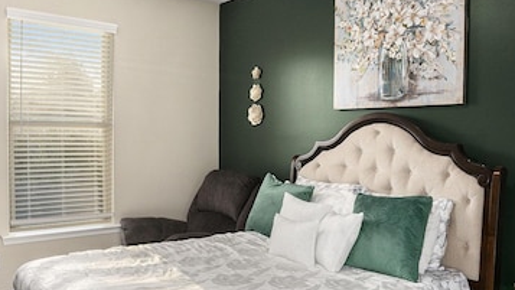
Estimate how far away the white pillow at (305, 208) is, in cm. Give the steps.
Endpoints: (283, 197), (332, 212)
Actual span ≈ 32.2 cm
Span in pixels = √((332 − 283)² + (212 − 197)²) = 51 px
Focal length ≈ 470 px
Depth = focal length × actual span / span in pixels = 470 × 32.2 / 51 = 296.7 cm
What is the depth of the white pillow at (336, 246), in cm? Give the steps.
Endpoints: (349, 213), (329, 271)
Actual span ≈ 34.2 cm
Span in pixels = √((349 − 329)² + (271 − 213)²) = 61 px
Depth = focal length × actual span / span in pixels = 470 × 34.2 / 61 = 263.5 cm
